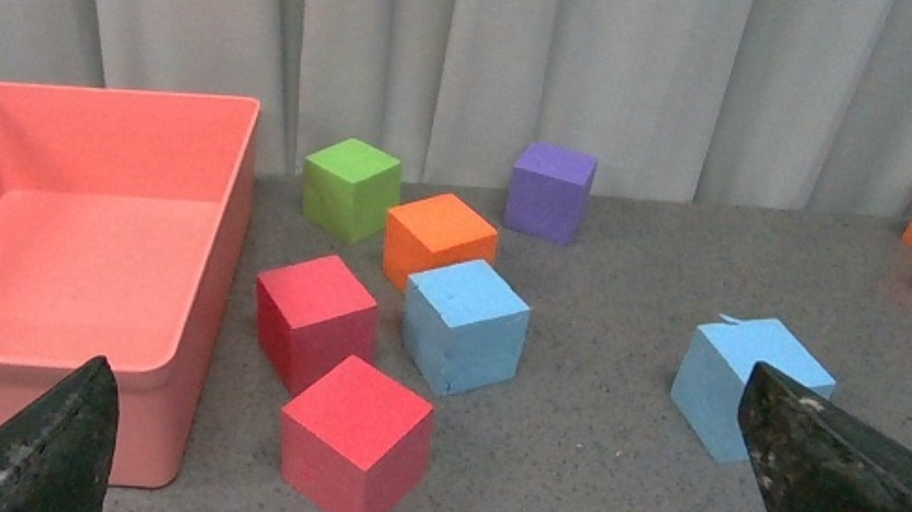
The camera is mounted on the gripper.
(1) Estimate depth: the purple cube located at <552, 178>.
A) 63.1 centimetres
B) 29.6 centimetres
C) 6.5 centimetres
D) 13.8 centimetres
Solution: A
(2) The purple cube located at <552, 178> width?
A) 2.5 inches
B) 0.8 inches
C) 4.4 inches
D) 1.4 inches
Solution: A
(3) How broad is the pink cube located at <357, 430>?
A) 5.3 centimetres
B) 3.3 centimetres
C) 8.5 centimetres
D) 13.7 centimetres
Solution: C
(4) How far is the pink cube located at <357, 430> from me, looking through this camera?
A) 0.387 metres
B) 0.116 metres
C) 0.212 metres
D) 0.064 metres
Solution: A
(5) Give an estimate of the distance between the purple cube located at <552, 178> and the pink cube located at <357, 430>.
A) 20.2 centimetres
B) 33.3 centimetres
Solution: B
